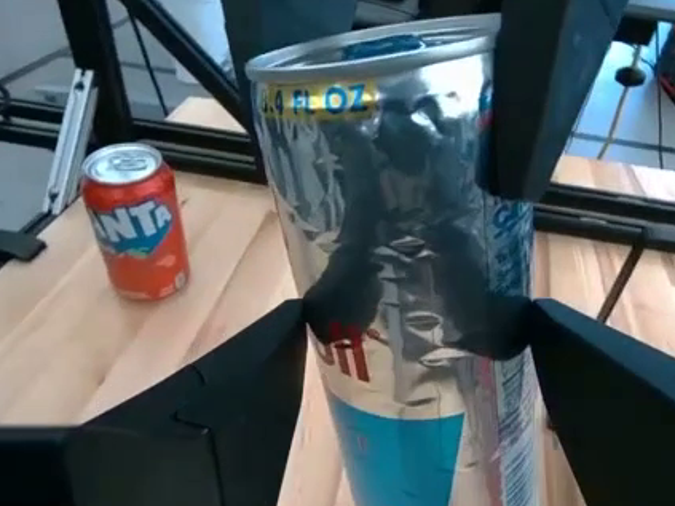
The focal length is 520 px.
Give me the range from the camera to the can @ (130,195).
Roughly 369mm
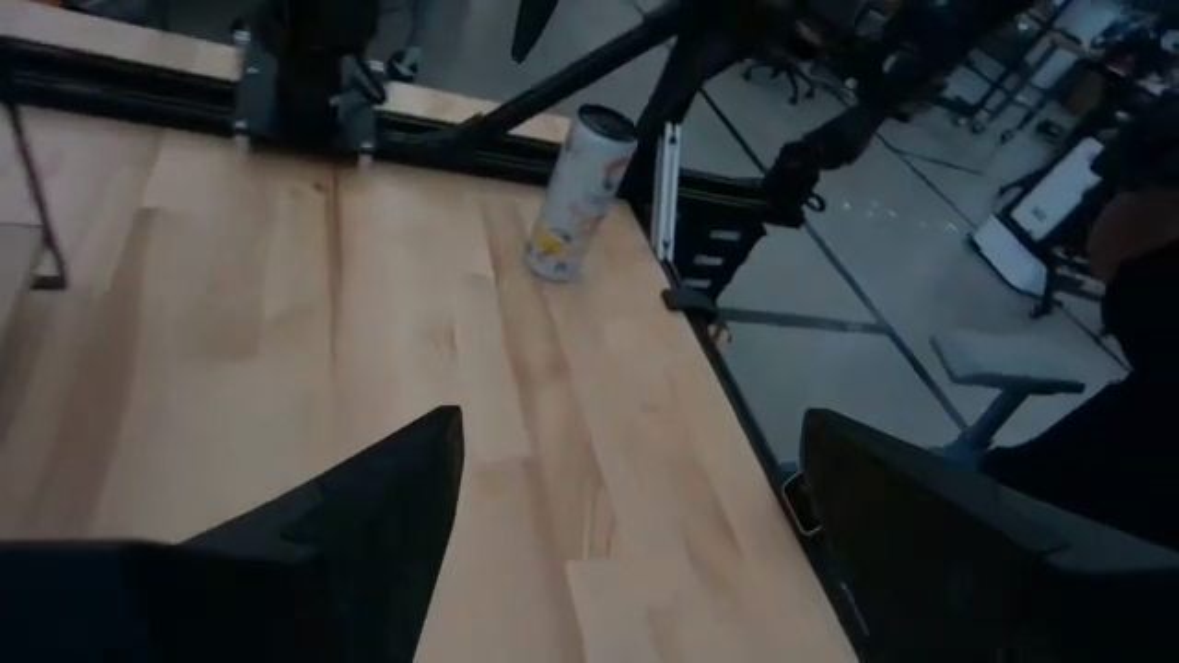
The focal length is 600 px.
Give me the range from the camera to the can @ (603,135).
Roughly 477mm
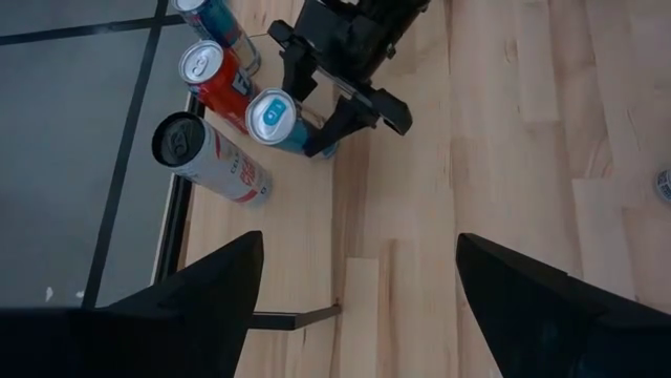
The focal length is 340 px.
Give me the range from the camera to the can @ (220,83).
Roughly 375mm
